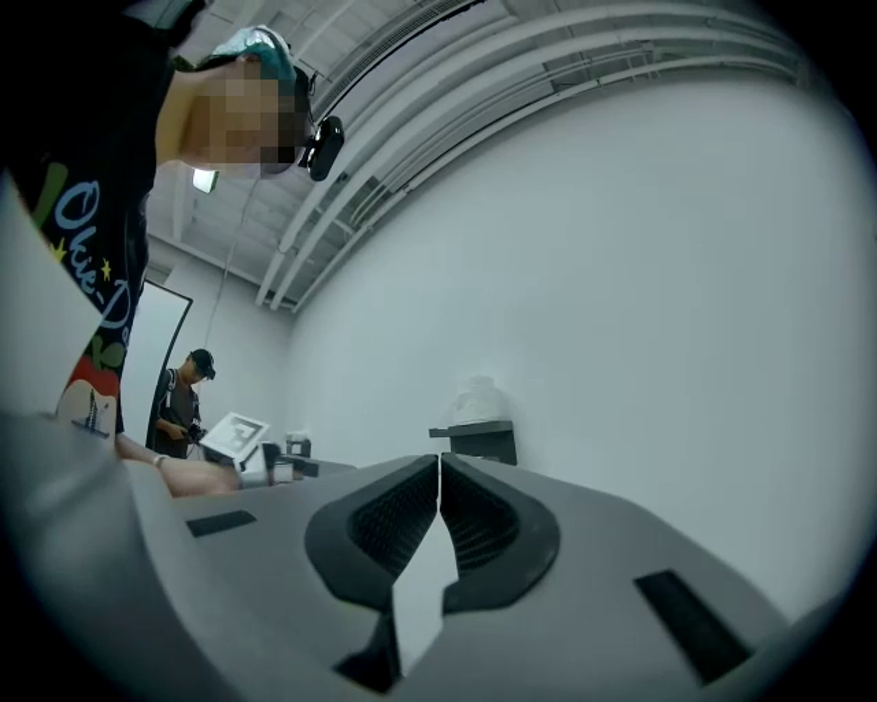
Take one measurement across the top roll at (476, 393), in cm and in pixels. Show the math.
Actual span ≈ 9.3 cm
Edges: (475, 376), (480, 421)
Apparent span = √((480 - 475)² + (421 - 376)²) = 45 px
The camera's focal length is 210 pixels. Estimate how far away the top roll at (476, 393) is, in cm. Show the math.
Depth = focal length · actual span / apparent span = 210 · 9.3 / 45 = 43.4 cm
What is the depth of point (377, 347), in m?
0.865
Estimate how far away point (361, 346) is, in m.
0.956
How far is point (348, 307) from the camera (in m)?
1.214
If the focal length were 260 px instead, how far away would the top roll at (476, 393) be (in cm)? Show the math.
Depth = focal length · actual span / apparent span = 260 · 9.3 / 45 = 53.7 cm
